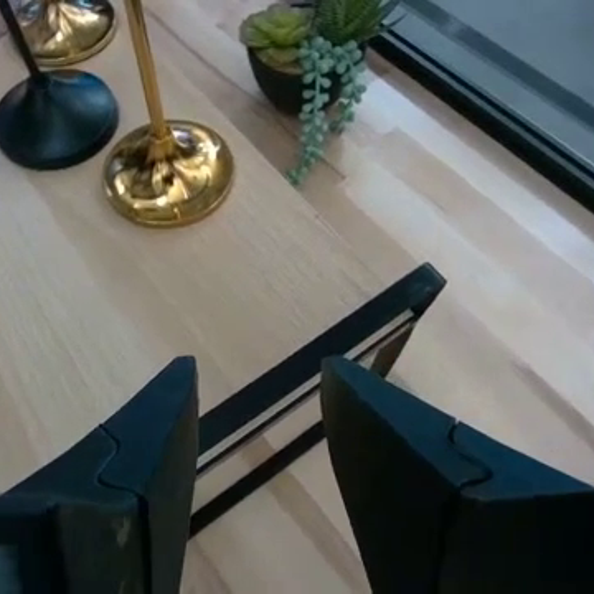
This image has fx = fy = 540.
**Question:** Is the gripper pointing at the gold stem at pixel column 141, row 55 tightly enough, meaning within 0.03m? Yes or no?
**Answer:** No.

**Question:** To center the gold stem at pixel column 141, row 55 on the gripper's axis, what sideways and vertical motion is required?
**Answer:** 4.2cm to the left, then 6.9cm up.

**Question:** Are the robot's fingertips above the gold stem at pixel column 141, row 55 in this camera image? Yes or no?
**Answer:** No.

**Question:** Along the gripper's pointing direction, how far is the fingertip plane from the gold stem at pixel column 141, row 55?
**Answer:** 13.4cm.

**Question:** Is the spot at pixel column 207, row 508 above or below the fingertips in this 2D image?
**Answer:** Below.

